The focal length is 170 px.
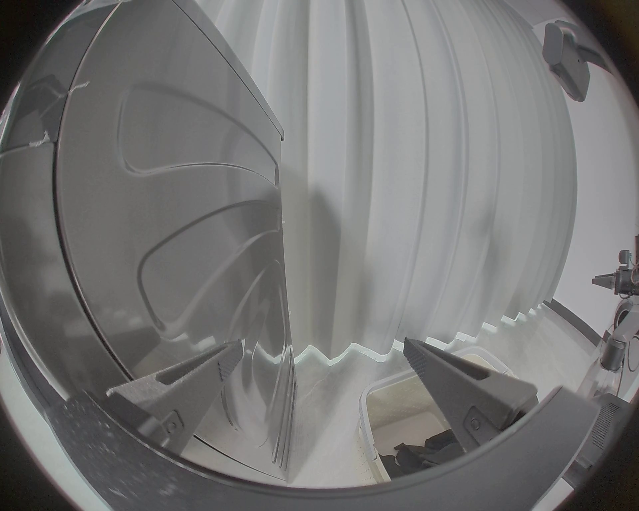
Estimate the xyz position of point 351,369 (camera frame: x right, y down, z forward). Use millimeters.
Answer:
(141, 496, 662)

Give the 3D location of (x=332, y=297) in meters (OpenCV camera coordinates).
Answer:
(0.047, 0.146, 0.587)

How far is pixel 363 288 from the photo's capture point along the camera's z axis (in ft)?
2.177

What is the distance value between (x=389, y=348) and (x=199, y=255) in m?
0.829

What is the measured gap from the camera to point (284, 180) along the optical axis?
18.21 inches

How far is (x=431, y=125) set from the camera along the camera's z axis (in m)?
0.455

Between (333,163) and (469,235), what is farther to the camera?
(469,235)

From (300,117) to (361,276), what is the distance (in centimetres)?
58.9

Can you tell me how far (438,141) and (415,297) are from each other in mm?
609

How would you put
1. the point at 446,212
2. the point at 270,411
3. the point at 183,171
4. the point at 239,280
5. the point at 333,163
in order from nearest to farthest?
the point at 183,171 < the point at 239,280 < the point at 270,411 < the point at 333,163 < the point at 446,212

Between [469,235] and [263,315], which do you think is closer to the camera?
[263,315]

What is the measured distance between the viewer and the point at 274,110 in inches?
15.15

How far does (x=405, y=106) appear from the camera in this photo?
1.329 ft

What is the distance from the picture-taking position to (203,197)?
4.03 inches

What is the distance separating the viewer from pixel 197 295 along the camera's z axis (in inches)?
3.81

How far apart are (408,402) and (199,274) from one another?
22.74 inches

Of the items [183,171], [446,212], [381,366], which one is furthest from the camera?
[381,366]

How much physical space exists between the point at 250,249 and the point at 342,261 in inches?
15.06

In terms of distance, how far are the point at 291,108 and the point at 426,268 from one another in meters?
0.726

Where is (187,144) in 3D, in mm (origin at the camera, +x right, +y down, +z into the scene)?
(-80, -67, 78)

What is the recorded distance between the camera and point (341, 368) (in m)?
0.672

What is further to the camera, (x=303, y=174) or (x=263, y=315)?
(x=303, y=174)

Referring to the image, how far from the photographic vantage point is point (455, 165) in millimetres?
452
